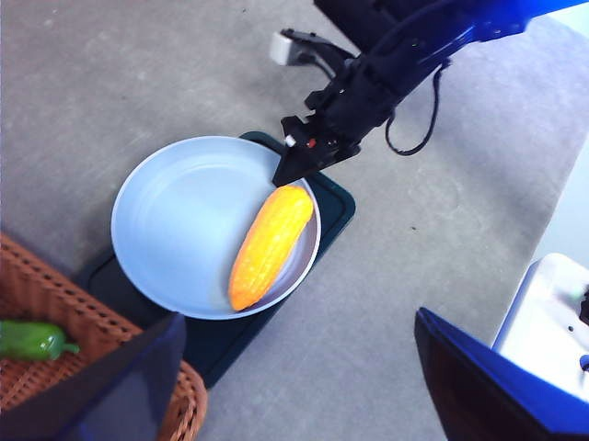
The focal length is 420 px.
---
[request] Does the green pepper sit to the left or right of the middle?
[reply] Left
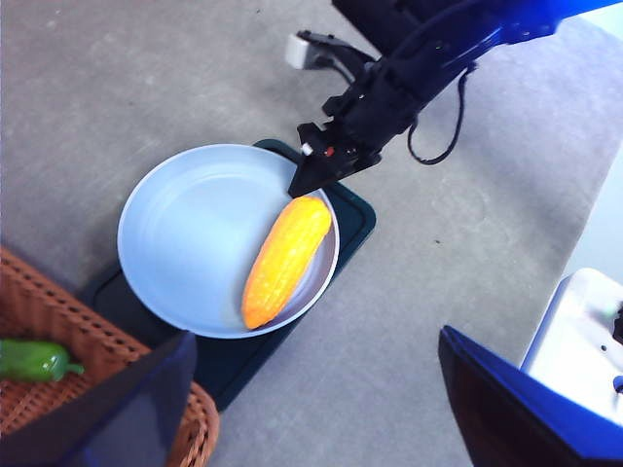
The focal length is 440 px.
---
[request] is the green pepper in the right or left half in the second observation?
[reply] Left
